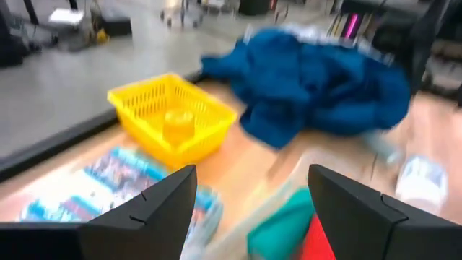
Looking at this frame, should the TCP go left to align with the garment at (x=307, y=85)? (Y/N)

N

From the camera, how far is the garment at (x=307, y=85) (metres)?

About 0.410 metres

